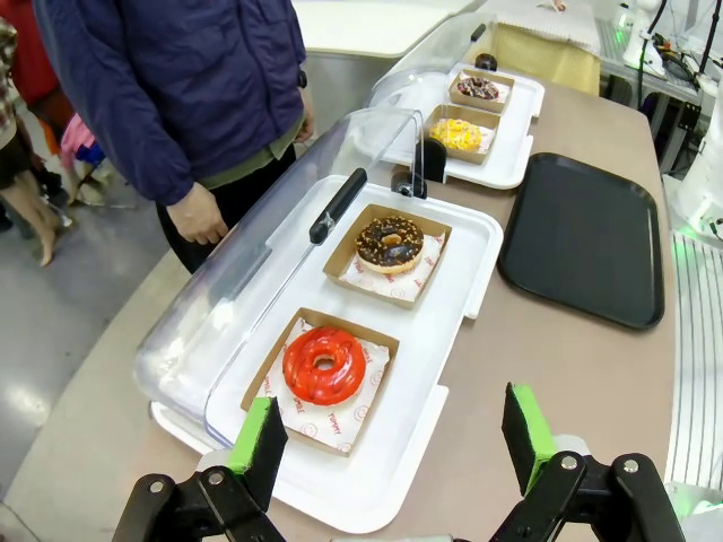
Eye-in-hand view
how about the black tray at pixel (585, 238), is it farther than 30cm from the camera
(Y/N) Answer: Y
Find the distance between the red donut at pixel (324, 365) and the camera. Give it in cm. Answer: ~44.8cm
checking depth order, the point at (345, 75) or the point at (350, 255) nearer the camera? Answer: The point at (350, 255)
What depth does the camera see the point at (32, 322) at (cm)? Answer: ~170.1cm
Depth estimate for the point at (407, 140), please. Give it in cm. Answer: ~72.7cm
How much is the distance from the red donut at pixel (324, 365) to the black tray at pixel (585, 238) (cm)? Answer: ~44.3cm
